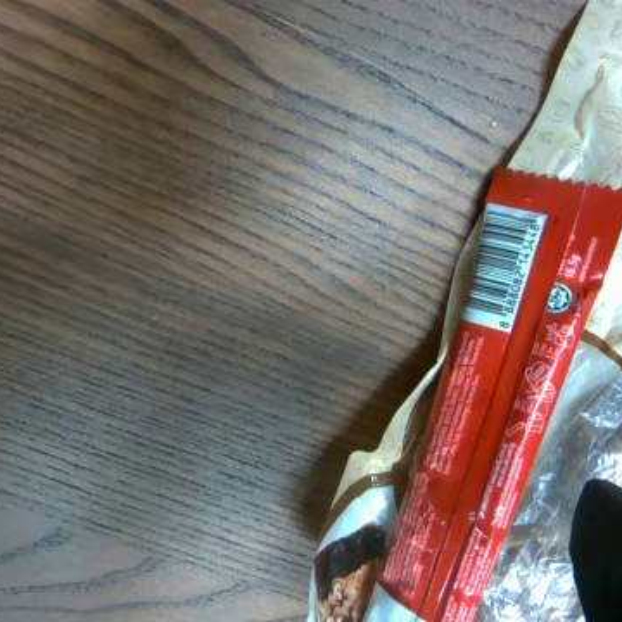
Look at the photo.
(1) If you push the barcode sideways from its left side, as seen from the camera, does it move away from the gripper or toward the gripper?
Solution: Away from the gripper.
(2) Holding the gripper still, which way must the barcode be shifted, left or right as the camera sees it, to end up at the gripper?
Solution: Left.
